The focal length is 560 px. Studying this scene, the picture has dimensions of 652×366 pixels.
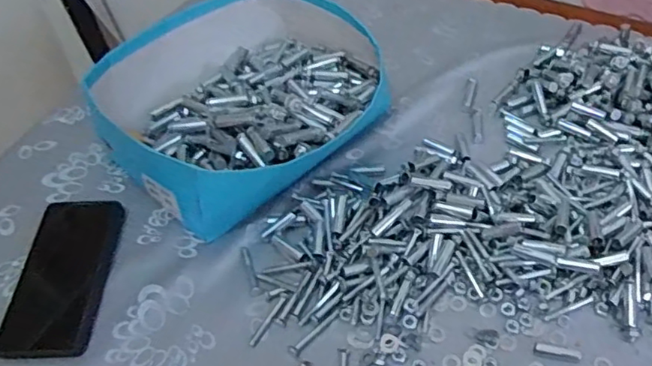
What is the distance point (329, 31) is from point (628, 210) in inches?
15.78

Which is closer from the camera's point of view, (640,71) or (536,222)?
(536,222)

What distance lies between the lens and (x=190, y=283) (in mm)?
547

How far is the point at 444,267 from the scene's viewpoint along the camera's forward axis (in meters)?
0.523

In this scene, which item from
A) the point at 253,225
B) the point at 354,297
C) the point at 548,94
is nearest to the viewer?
the point at 354,297

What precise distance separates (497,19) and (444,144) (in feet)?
0.872

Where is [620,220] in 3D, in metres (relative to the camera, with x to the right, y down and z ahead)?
(0.292, 0.036, 0.530)

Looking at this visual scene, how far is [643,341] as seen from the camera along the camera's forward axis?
0.471 meters

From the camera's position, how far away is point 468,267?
52.3 centimetres

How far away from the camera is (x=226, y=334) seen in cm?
51.0

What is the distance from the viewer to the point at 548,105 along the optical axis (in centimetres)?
66.4

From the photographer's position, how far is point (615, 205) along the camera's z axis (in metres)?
0.545

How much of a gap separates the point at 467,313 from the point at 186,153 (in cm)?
33.1

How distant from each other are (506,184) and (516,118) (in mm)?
115

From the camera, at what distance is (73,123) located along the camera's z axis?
2.314ft

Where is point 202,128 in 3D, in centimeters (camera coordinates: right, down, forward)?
(-12.5, -5.5, 60.1)

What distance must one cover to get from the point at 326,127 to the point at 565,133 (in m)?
0.280

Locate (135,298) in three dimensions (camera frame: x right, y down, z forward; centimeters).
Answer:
(-17.6, 10.8, 54.1)

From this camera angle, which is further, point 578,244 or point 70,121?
point 70,121

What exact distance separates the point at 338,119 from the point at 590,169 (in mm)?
279

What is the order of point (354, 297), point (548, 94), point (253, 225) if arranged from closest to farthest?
point (354, 297) < point (253, 225) < point (548, 94)

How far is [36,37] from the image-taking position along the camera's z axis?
1.271 m

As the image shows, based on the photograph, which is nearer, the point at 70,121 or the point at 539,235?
the point at 539,235
